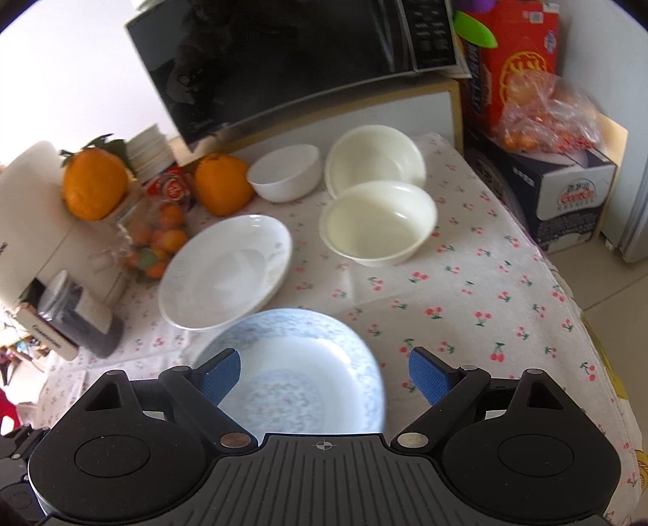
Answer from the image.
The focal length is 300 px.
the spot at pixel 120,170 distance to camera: 31.2 cm
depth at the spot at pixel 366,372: 21.8 cm
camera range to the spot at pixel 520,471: 4.0 cm
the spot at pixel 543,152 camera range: 46.7 cm
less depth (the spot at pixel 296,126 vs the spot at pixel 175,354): the spot at pixel 175,354
